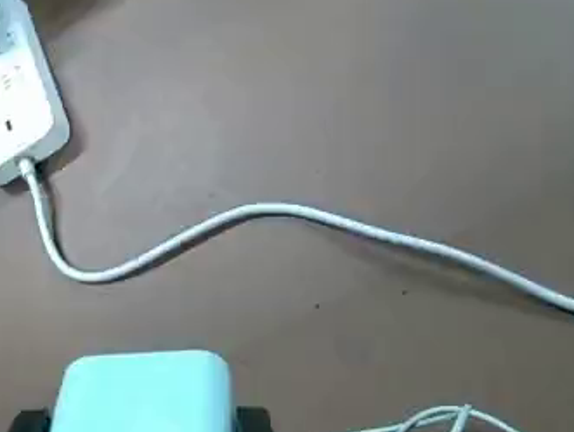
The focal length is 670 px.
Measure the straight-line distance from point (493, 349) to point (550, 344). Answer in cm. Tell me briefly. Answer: Roughly 3.1 cm.
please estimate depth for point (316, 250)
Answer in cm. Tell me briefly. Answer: I'd estimate 46.8 cm.
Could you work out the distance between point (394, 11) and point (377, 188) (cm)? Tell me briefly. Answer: It comes to 13.6 cm.
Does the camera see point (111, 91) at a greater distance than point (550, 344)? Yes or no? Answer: yes
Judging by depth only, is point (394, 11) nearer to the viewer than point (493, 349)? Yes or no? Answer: no
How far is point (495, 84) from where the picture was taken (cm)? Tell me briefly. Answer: It's about 46.8 cm away.
